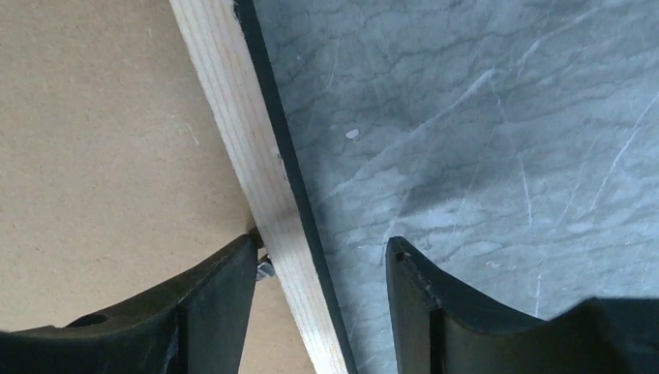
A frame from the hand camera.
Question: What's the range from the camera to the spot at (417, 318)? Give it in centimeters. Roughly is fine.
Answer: Approx. 9 cm

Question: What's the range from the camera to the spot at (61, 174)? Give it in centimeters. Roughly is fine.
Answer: Approx. 14 cm

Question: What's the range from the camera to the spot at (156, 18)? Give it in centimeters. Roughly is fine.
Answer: Approx. 11 cm

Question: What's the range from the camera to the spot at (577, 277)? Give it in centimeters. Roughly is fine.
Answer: Approx. 18 cm

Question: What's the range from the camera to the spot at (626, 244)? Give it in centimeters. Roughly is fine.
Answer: Approx. 17 cm

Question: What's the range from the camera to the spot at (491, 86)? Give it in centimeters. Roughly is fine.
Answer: Approx. 13 cm

